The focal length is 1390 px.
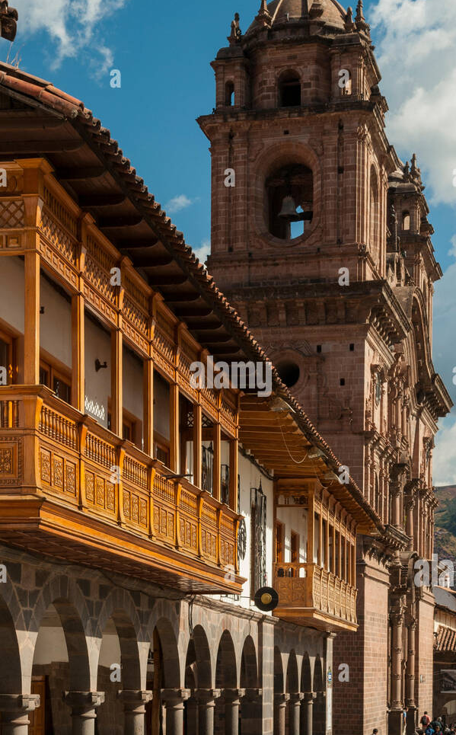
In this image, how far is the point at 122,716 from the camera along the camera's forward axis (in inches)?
1149

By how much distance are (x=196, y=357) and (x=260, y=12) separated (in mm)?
29146

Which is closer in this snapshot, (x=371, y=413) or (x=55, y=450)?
(x=55, y=450)

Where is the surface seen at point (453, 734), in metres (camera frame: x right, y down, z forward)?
(3.13, 5.10, 19.15)

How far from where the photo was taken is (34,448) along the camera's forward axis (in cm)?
1105

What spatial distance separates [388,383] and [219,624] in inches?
1085

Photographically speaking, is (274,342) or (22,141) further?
(274,342)

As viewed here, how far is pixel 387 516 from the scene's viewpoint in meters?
48.1

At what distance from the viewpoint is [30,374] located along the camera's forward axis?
11297 millimetres

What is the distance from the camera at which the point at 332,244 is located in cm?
4348

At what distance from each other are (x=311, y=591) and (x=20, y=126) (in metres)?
17.4

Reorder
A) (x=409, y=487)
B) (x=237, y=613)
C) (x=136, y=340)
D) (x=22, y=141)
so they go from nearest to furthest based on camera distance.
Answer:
(x=22, y=141) → (x=136, y=340) → (x=237, y=613) → (x=409, y=487)

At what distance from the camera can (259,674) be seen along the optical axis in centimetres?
2631

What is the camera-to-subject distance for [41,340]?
14.6 metres

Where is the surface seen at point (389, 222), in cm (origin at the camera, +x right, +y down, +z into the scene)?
(726, -650, 6269)

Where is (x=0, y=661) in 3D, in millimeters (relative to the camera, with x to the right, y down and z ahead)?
(-2138, 2759, 12978)

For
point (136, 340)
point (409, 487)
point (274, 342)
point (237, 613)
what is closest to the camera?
point (136, 340)

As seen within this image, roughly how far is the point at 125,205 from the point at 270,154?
3181 cm

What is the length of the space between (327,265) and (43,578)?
3041 centimetres

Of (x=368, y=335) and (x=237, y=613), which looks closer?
(x=237, y=613)

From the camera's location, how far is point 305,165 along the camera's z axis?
4523cm

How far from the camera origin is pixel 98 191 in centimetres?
1286

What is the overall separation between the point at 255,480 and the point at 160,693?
6.59m
